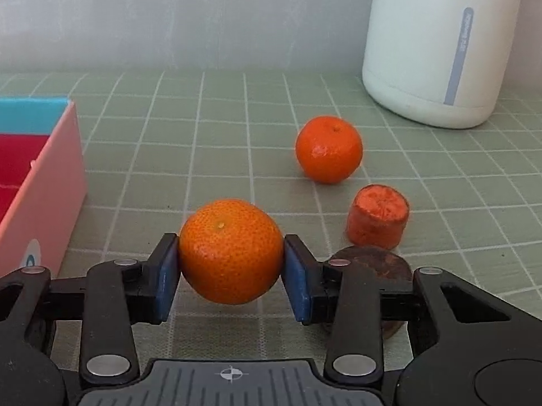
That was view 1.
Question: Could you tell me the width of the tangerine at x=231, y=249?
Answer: 3.2 centimeters.

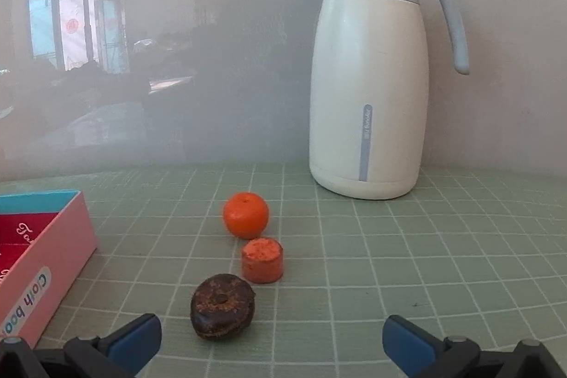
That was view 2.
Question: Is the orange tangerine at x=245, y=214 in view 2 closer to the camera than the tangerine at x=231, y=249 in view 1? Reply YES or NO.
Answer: NO.

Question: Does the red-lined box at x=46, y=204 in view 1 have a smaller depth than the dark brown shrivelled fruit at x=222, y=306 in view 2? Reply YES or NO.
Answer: YES.

